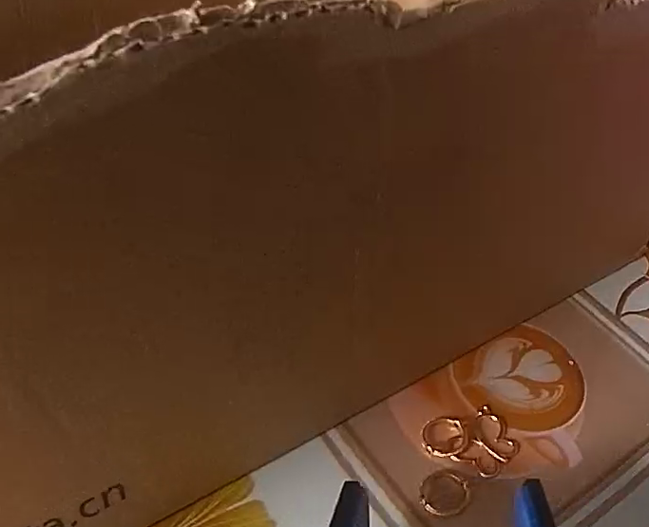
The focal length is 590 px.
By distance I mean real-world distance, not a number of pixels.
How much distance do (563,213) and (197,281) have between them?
102 mm

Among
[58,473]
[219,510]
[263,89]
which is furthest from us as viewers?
[219,510]

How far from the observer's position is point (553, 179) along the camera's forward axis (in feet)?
0.450

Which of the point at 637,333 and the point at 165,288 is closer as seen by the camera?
the point at 165,288

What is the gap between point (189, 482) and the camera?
129mm

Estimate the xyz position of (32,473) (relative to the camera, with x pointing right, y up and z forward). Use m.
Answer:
(-0.059, -0.037, 0.099)

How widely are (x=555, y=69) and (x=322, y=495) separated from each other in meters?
0.112

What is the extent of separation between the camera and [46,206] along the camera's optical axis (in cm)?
7.4

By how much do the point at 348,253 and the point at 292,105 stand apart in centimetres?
3.6

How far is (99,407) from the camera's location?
0.101 metres

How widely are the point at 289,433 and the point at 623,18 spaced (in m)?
0.127

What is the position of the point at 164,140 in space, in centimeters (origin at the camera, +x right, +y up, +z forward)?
(-2.3, 1.8, 7.9)

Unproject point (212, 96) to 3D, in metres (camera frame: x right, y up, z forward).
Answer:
(-0.016, 0.023, 0.079)

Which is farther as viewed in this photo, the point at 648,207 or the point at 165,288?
the point at 648,207

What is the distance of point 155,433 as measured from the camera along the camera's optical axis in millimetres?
113

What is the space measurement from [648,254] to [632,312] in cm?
3.9

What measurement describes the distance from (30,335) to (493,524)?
10.9 centimetres

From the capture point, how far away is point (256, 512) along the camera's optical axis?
13.3cm

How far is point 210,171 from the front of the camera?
87mm

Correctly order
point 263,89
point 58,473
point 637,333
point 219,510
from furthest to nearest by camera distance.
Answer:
point 637,333 → point 219,510 → point 58,473 → point 263,89

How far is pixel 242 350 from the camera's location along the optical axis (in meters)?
0.114

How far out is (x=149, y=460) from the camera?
0.382 ft

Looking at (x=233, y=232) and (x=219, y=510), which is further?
(x=219, y=510)
